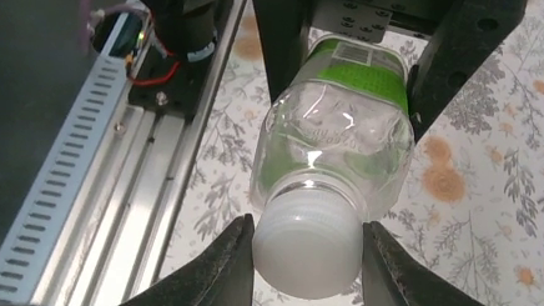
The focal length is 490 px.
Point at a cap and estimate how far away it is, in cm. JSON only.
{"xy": [307, 234], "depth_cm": 13.8}
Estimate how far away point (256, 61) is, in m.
0.565
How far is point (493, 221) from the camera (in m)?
0.500
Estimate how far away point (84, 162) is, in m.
0.464
